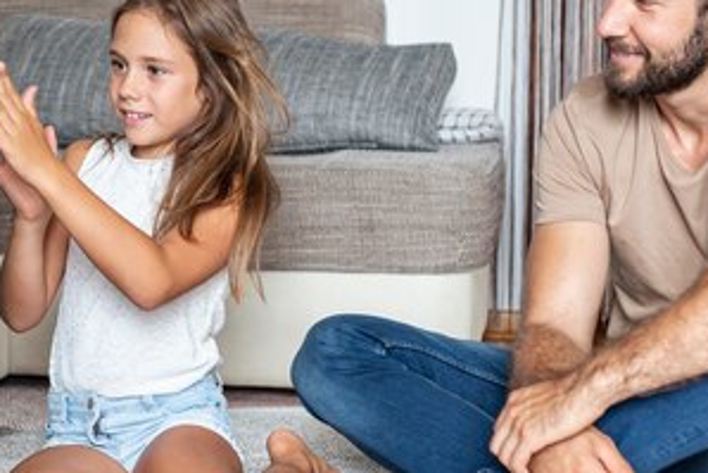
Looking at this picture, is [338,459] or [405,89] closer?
[338,459]

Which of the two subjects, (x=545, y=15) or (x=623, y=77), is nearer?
(x=623, y=77)

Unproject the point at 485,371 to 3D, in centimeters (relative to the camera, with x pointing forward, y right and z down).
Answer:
(228, 18, 18)

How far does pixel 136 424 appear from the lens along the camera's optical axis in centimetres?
207

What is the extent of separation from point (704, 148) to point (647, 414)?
43 centimetres

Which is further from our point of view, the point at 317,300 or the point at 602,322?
the point at 602,322

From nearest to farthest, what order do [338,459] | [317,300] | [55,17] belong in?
[338,459] → [317,300] → [55,17]

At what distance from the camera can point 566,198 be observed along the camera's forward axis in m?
2.26

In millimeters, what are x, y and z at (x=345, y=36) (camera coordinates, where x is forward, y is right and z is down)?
(4016, -21, -481)

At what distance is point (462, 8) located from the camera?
4.43 metres

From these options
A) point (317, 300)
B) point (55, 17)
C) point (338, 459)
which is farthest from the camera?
point (55, 17)

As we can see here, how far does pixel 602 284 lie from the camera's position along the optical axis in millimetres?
2252

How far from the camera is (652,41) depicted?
2.11m

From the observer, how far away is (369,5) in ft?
13.4

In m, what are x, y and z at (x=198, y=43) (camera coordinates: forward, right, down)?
(2.12, -0.20, -0.25)

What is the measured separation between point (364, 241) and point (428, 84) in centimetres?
60

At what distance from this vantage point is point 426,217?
3.18 m

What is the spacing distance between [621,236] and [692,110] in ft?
0.63

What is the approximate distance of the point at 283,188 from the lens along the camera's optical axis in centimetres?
317

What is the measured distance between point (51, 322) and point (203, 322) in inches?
43.1

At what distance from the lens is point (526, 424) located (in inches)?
76.3

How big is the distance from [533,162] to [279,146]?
1.04m

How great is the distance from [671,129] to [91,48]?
1.76 metres
